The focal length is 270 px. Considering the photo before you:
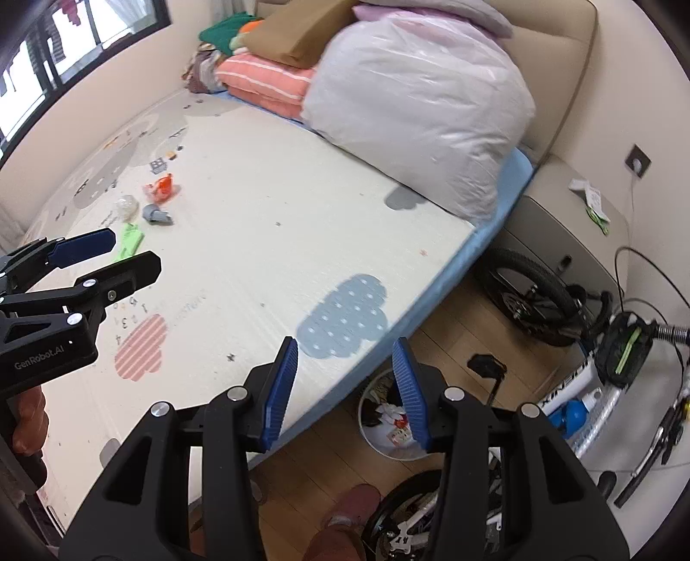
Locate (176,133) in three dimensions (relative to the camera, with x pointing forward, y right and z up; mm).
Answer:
(733, -624, 532)

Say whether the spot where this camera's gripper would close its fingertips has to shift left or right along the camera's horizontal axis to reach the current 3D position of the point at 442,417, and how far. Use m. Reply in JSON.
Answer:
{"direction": "right", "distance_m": 0.029}

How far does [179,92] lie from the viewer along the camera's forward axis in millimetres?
1061

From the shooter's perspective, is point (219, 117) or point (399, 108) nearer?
point (399, 108)

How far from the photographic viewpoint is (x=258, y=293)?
0.425 m

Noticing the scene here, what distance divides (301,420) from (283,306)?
17.8 centimetres

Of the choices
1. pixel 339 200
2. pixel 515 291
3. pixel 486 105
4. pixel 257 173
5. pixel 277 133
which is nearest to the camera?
pixel 486 105

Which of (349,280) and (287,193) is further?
(287,193)

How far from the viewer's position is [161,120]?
854 mm

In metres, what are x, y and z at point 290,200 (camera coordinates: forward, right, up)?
(0.524, -0.112, 0.159)

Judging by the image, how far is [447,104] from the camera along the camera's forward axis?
1.162 feet

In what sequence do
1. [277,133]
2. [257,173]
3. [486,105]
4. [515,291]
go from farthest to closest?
[515,291] → [277,133] → [257,173] → [486,105]

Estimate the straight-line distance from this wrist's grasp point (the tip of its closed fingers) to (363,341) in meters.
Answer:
0.257

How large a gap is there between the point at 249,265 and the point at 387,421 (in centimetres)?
61.2

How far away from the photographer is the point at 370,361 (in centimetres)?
41.2

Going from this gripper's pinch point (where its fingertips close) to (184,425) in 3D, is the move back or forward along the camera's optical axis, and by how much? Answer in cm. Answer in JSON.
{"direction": "back", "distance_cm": 6.5}

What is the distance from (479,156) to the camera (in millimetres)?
391

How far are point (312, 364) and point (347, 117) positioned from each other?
0.479 m

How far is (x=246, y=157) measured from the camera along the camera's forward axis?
1.999 feet

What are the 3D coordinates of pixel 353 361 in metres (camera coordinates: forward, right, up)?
(0.365, 0.013, -0.120)

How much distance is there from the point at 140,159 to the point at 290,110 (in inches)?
22.97

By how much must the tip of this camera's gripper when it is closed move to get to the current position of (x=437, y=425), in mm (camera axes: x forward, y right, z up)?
(-62, 27, -8)

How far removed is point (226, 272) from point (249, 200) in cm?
17.8

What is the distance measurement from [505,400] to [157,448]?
3.306 feet

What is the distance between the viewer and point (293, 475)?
666 millimetres

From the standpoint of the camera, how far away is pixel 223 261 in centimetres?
45.7
